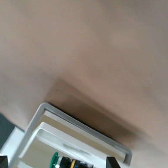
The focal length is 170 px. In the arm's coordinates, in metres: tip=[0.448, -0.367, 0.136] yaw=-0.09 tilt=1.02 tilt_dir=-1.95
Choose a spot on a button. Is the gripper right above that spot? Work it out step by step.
Button: at (70, 164)
Going straight down, the gripper lands at: (103, 64)
Offset right in the picture: about 0.004 m
Offset up in the picture: about -0.126 m
Picture right, in the arm's axes = (cos(yaw), sin(yaw)) = (cos(-0.09), sin(-0.09)) = (0.996, -0.090)
Picture up, in the arm's axes = (-sin(yaw), cos(yaw)) = (0.090, 0.996)
Move = offset right * picture right + offset up * picture up = 0.004 * (0.996, -0.090) + (-0.126) * (0.090, 0.996) = (-0.007, -0.126) m
Target = tip + move = (0.448, -0.367) + (-0.007, -0.126) = (0.441, -0.493) m
Distance to move = sqrt((-0.007)^2 + (-0.126)^2) = 0.126 m
Lined up (within 0.02 m)? 0.126 >= 0.02, so no
